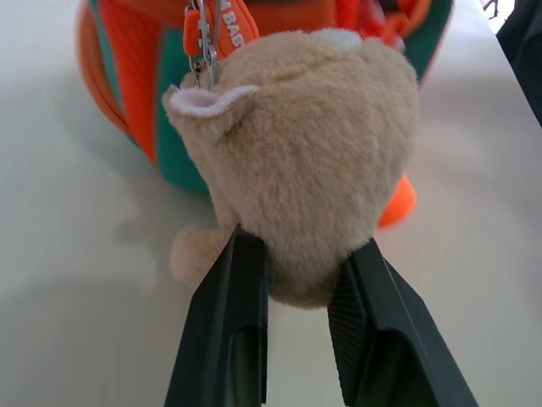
Q: I'd like the distance from the camera to the plush charm at column 305, row 162. Answer in centimetres. No need to be exact.
A: Approx. 7 cm
Q: Next: depth of point column 140, row 67 minus depth of point column 315, row 42. Answer in centimetres. No need to be exact.
A: Approx. 5 cm
Q: distance from the plush charm at column 305, row 162 to point column 315, row 42 (centimetres)? No need to be exact.
A: Approx. 3 cm
Q: What's the spatial distance between point column 293, row 204 and point column 238, row 77 (centimetres)? No need to be exact.
A: Approx. 3 cm
Q: is the camera less than 4 cm away from point column 402, row 135
Write 1 for yes and 0 for no.
A: 0
Q: depth from camera for point column 384, row 160
Answer in centimetres. No need to be exact.
A: Approx. 7 cm
Q: Depth to point column 293, row 204, please. Answer in centimetres. No need to be exact.
A: Approx. 7 cm
